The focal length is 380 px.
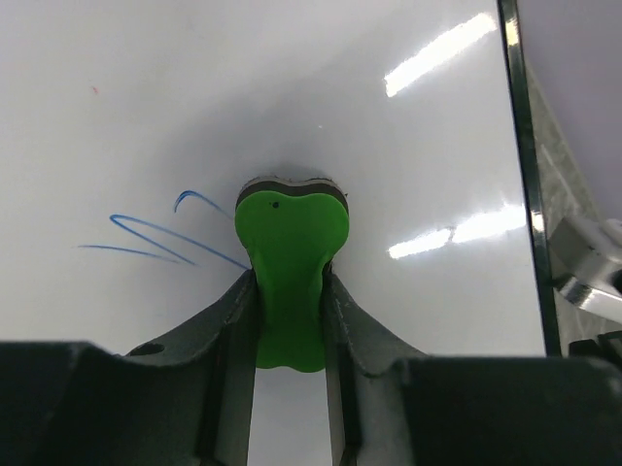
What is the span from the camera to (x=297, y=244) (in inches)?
4.64

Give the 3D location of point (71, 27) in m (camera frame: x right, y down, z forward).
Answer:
(-0.077, -0.067, 0.121)

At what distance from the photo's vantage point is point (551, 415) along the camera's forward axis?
1.22 inches

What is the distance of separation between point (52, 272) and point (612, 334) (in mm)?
237

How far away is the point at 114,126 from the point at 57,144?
0.021 meters

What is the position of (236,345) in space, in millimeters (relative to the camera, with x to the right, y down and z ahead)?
(-17, 26, 88)

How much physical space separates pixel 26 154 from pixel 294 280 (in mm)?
105

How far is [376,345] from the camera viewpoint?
79mm

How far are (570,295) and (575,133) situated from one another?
474 mm

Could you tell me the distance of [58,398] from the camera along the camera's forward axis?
3.2 centimetres

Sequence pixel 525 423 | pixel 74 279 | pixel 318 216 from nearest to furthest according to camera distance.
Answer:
1. pixel 525 423
2. pixel 318 216
3. pixel 74 279

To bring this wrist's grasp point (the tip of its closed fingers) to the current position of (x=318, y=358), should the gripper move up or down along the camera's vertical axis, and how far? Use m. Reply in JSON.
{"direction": "down", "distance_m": 0.026}

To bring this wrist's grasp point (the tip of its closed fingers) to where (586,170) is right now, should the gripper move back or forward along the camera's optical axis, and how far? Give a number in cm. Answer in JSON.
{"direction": "forward", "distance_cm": 35.5}

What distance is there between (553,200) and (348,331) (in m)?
0.485

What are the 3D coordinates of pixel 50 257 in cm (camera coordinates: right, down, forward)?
(-9.9, 0.8, 14.3)

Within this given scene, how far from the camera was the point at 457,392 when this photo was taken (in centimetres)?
3.2

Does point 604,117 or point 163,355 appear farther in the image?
point 604,117

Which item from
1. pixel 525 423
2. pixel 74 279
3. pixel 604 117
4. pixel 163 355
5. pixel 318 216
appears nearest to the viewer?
pixel 525 423

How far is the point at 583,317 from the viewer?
479 millimetres

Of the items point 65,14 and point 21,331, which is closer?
point 65,14

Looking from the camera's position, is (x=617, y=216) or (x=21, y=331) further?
(x=617, y=216)

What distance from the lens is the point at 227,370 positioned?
79 millimetres

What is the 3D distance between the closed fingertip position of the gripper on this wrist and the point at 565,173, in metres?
0.480

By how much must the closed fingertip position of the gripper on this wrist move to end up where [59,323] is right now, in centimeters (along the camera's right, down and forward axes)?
(-9.3, 1.7, 0.0)

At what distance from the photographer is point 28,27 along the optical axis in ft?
0.399

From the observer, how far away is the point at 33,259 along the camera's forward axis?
5.67 inches

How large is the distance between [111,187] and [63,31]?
52 millimetres
